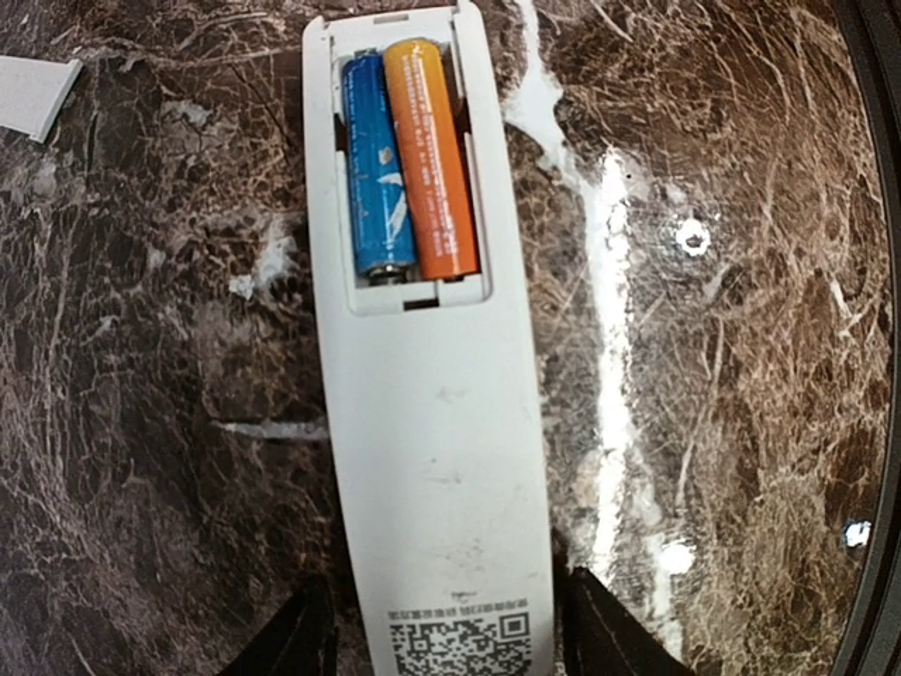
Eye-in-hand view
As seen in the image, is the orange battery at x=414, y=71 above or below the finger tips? Above
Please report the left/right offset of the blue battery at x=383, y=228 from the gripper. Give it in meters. Left 0.012 meters
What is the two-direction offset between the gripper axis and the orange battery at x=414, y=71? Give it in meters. Left 0.007 meters, then up 0.099 meters
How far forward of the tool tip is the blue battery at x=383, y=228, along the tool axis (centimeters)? ~1.7 centimeters
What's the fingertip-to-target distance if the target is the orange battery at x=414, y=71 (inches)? ~4.0 inches
